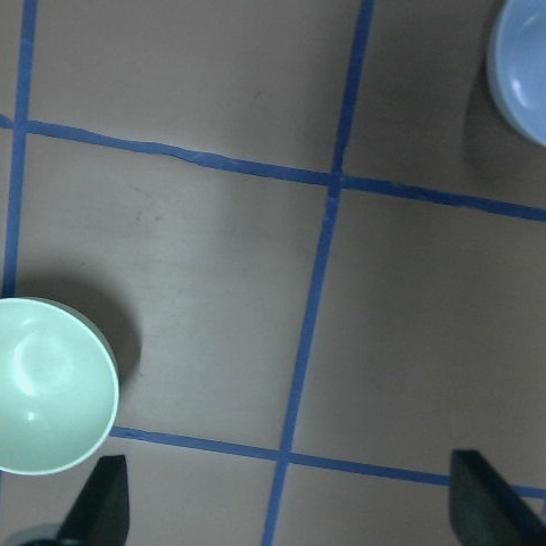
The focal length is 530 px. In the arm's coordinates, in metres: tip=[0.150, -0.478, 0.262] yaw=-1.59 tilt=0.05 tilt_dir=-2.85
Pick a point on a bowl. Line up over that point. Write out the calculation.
Bowl: pixel (25, 389)
Spot straight below the gripper: (256, 291)
Offset right in the picture ~ -0.191 m
Offset up in the picture ~ -0.075 m
Picture right, in the arm's axes = (cos(yaw), sin(yaw)) = (cos(-1.59), sin(-1.59)) = (-0.019, -1.000)
Picture up, in the arm's axes = (-sin(yaw), cos(yaw)) = (1.000, -0.019)
Move = offset right * picture right + offset up * picture up = -0.191 * (-0.019, -1.000) + (-0.075) * (1.000, -0.019) = (-0.071, 0.192) m
New position = tip + move = (0.150, -0.478) + (-0.071, 0.192) = (0.079, -0.286) m
Length of the move = sqrt((-0.071)**2 + 0.192**2) = 0.205 m
Lined up before the move (within 0.02 m)? 0.205 >= 0.02, so no
